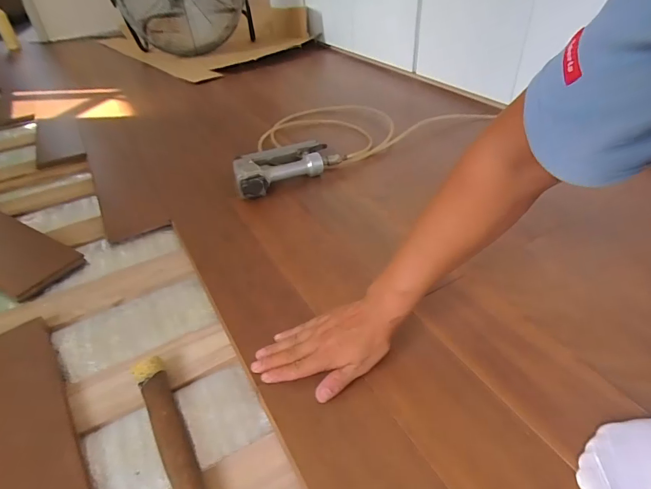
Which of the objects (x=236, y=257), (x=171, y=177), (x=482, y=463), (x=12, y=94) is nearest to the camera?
(x=482, y=463)

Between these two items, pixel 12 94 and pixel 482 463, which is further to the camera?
pixel 12 94

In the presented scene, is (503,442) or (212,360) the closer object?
(503,442)

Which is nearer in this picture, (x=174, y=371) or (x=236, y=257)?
(x=174, y=371)

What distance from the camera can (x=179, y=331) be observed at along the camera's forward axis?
58.8 centimetres

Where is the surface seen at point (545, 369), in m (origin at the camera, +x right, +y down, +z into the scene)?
(0.271, 0.154, 0.482)

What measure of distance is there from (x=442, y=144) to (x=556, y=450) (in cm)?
72.4

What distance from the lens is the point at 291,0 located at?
1.624m

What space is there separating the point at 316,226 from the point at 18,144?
1009 millimetres

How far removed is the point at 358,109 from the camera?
1.134 metres

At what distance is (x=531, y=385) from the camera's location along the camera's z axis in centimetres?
47.0

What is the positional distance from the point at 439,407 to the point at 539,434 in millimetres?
107

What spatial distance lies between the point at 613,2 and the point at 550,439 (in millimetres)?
411

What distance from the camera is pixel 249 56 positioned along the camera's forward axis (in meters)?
1.518

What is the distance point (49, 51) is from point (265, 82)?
1.306 m

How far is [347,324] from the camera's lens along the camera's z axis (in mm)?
491

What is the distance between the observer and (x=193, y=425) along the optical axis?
0.479 metres

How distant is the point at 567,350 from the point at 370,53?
141.2cm

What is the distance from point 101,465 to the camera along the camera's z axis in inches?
17.63

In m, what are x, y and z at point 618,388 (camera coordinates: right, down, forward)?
(0.340, 0.167, 0.454)

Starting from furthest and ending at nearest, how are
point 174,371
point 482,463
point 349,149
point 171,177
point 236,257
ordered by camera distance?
point 349,149
point 171,177
point 236,257
point 174,371
point 482,463

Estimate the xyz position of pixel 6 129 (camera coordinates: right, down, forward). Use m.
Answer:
(-0.984, -0.356, 1.207)

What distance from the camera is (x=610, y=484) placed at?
0.365 metres
